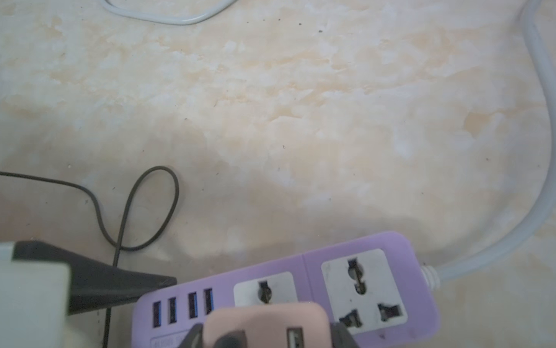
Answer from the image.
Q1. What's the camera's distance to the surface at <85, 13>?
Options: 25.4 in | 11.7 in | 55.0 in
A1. 11.7 in

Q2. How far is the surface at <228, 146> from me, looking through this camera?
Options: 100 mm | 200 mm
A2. 200 mm

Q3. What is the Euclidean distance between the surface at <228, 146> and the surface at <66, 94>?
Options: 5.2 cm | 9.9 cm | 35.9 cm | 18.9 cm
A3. 18.9 cm

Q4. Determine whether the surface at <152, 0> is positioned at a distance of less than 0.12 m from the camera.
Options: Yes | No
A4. No

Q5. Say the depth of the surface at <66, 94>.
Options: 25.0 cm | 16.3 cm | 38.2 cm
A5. 25.0 cm

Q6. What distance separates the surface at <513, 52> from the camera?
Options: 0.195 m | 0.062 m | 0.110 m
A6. 0.195 m

